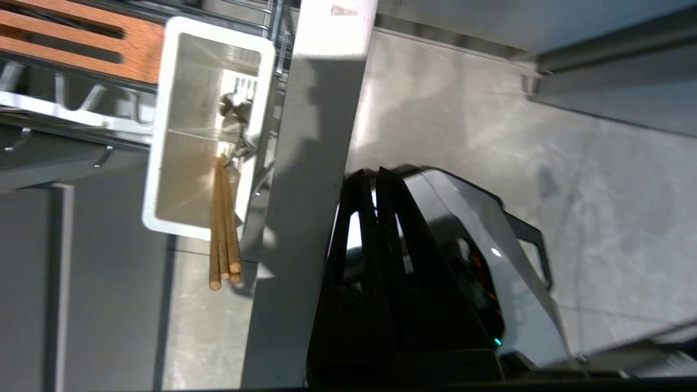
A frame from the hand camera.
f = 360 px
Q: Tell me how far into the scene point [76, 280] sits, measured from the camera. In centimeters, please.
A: Point [76, 280] is at a depth of 45.7 cm.
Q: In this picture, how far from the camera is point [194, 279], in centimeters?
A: The camera sees point [194, 279] at a depth of 90.4 cm.
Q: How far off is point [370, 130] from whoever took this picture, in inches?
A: From where the picture was taken, point [370, 130] is about 34.1 in away.
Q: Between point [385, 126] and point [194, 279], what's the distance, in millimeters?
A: The Euclidean distance from point [385, 126] to point [194, 279] measures 621 mm.
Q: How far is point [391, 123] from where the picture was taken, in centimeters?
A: Point [391, 123] is at a depth of 86.6 cm.
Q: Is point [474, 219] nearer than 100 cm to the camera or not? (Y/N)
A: Y.
